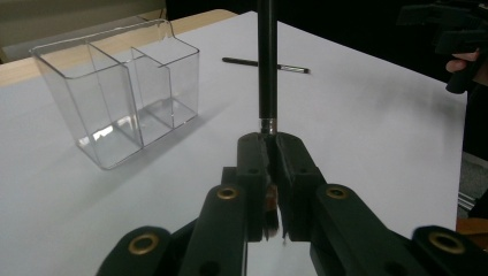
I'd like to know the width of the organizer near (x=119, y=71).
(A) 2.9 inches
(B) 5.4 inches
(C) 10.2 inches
B
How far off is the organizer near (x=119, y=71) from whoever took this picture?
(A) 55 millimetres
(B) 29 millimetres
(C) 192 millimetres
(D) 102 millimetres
C
